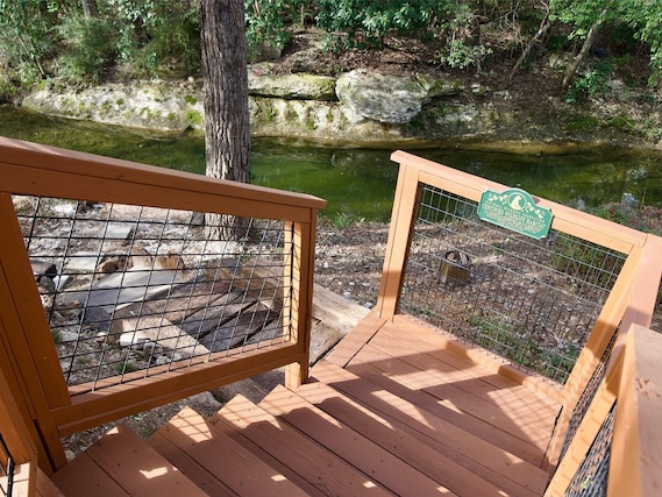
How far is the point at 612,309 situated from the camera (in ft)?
7.96

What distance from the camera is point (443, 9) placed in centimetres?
934

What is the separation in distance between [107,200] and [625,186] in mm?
9066

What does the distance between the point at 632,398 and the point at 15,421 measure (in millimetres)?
1343

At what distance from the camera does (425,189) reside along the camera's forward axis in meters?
3.02

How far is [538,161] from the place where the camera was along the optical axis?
9.25 metres

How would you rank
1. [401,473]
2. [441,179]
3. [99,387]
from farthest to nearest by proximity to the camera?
[441,179] > [401,473] > [99,387]

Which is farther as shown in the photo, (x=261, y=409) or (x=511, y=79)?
(x=511, y=79)

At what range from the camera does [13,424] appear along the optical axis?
1173 millimetres

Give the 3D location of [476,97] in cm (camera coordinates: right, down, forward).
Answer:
(296, -308, 1015)

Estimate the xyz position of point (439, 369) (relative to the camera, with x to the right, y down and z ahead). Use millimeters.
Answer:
(662, 742, 3052)

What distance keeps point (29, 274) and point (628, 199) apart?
28.3 ft

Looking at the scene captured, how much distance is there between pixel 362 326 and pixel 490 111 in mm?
8042

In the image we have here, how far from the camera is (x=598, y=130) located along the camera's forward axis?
1000cm

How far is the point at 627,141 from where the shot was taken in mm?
9863

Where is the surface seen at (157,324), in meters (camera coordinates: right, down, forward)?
(-1.16, 0.50, 3.25)

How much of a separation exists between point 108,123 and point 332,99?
437cm

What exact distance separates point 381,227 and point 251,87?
15.8ft

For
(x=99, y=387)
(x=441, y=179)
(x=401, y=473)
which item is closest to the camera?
(x=99, y=387)

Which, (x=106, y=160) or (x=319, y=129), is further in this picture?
(x=319, y=129)

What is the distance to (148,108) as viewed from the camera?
369 inches

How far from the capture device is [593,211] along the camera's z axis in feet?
19.4
